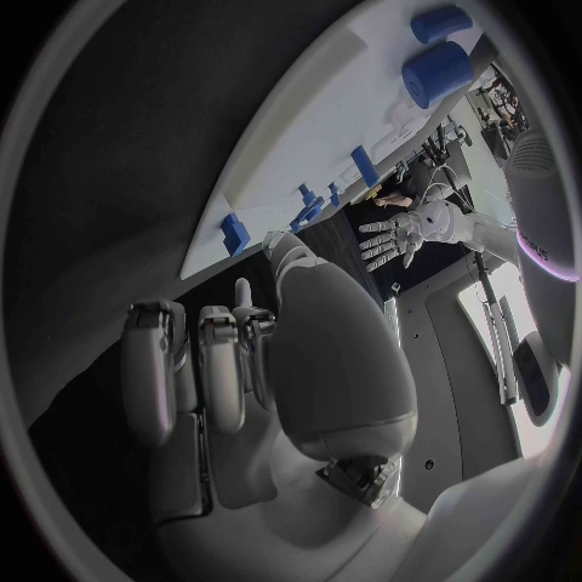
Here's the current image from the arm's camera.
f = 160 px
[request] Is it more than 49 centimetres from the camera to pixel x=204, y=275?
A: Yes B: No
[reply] B
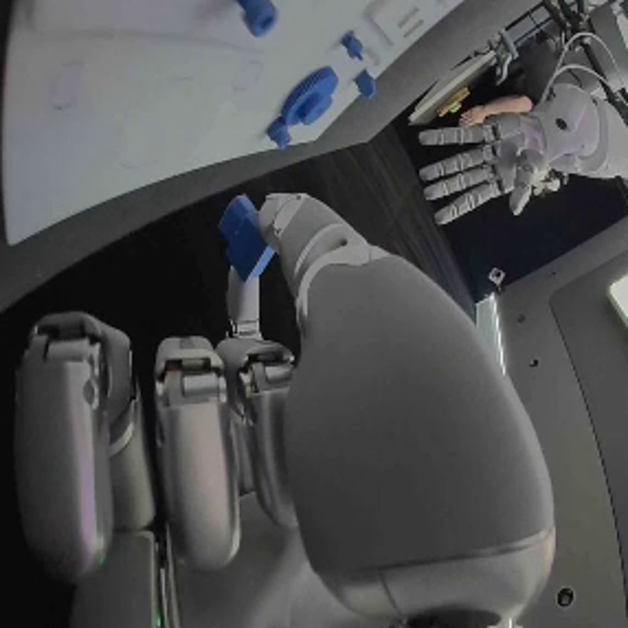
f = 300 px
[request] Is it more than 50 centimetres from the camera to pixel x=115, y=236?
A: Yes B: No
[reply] B
